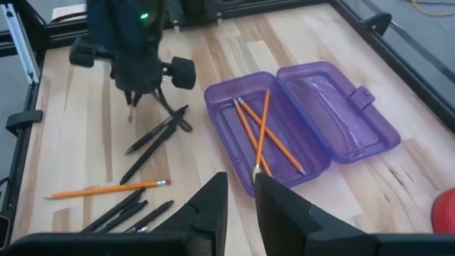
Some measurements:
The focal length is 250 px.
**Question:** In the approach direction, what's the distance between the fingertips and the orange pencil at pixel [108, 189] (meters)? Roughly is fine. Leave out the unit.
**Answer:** 0.23

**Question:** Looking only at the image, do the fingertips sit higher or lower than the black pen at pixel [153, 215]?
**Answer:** Higher

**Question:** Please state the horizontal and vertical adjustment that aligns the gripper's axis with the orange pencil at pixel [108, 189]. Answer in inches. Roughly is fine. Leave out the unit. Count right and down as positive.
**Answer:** (-7, 6)

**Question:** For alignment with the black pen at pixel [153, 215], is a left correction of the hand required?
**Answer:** Yes

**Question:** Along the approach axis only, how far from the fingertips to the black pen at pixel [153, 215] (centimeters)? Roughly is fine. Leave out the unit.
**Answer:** 20

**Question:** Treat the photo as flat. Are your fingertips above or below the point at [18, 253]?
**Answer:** Above

